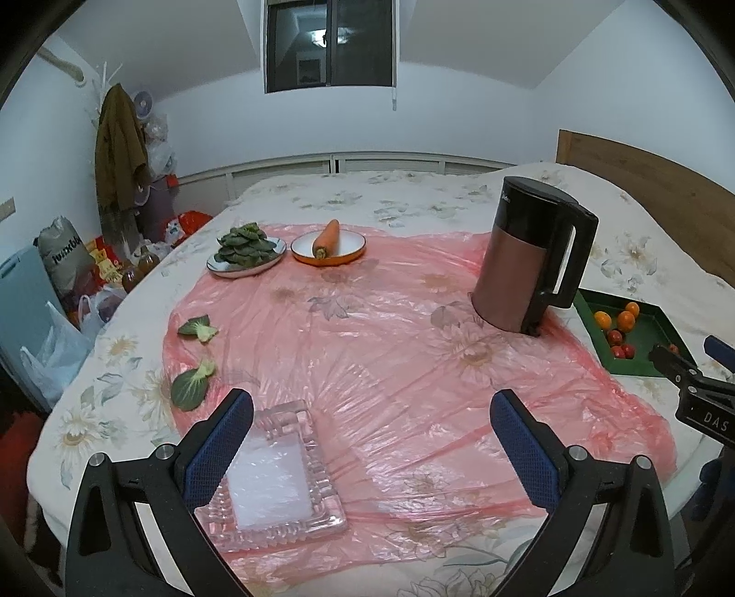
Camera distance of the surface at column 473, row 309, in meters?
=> 0.47 metres.
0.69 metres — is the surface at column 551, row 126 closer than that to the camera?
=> No.
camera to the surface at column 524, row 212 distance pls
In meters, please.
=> 0.34 metres.
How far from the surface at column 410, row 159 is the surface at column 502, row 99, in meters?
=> 0.93 metres.
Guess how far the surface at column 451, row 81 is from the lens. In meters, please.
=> 1.47 metres.
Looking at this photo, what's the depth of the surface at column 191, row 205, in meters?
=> 1.83 metres.
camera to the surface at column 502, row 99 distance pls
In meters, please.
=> 1.53 metres.
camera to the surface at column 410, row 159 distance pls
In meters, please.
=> 1.86 metres.
